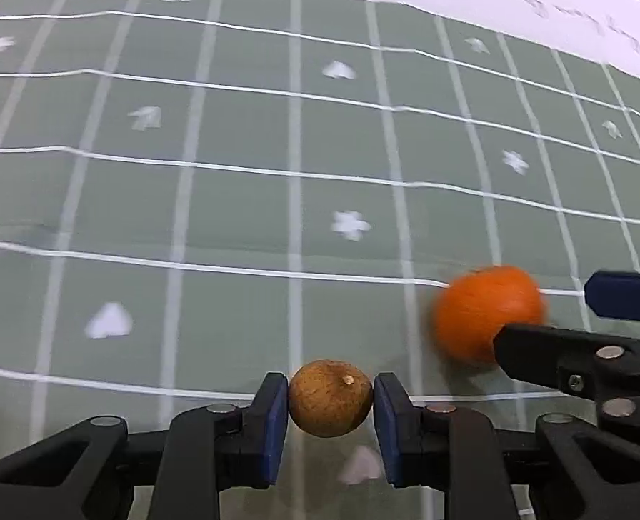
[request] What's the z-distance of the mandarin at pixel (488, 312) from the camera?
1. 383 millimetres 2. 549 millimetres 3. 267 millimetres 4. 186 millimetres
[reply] 4. 186 millimetres
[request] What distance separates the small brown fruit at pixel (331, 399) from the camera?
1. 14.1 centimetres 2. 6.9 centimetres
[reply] 1. 14.1 centimetres
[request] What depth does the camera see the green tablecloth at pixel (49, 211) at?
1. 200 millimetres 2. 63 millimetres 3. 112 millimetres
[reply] 1. 200 millimetres
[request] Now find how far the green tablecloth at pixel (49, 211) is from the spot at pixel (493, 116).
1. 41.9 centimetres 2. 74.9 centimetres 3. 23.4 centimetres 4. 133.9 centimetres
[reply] 3. 23.4 centimetres
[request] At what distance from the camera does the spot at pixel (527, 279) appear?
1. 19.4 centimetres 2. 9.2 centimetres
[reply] 1. 19.4 centimetres
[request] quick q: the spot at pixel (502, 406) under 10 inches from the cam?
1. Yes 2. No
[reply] 1. Yes
